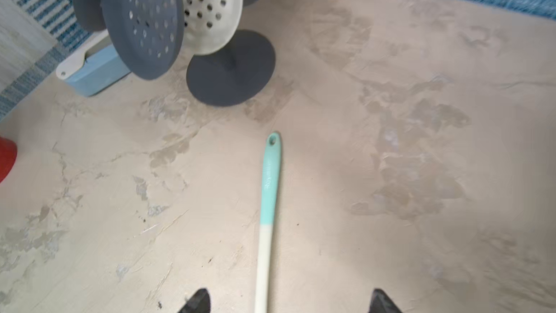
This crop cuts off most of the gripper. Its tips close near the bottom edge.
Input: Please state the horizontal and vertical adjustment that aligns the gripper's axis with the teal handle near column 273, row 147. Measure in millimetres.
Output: 22 to the left / 21 down
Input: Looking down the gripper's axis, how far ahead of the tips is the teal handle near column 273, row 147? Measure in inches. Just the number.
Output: 8.4
